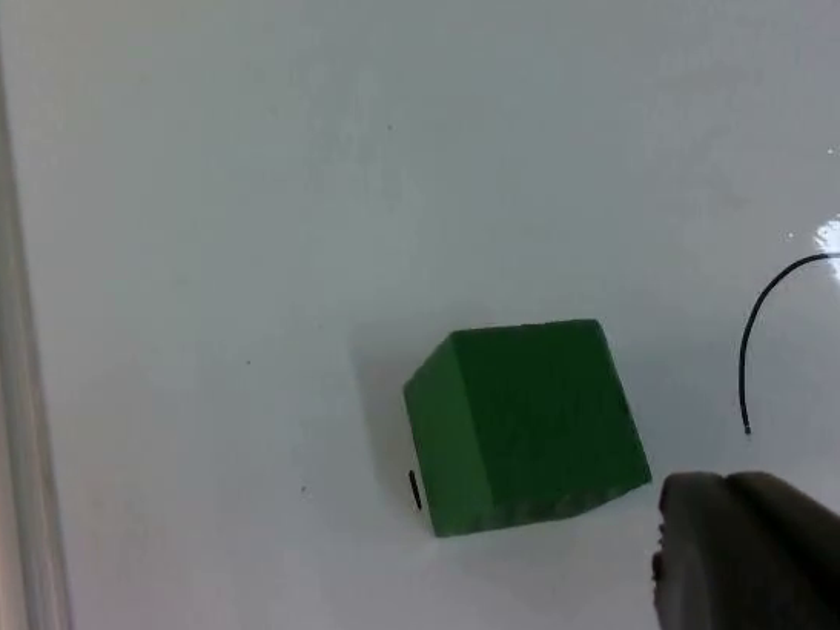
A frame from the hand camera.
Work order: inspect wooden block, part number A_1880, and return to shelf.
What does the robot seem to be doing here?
It seems to be moving its gripper near a block, perhaps to pick it up.
To grasp the green cube located at <525, 423>, what opening width is needed, in millimetres?
~70 mm
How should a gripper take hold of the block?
Squeeze it gently across two opposite sides.
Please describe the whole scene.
A green block sits on a pale, slightly shiny surface with a few small specks and a short black mark beside the block. A curved black line runs in from the right edge, near a bright reflection. A dark, blurry shape, probably part of the gripper, fills the lower right corner, and a pale strip runs along the left edge.
Compute the depth of the green cube located at <525, 423> in camera coordinates. Use millimetres.
~267 mm
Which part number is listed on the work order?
A_1880
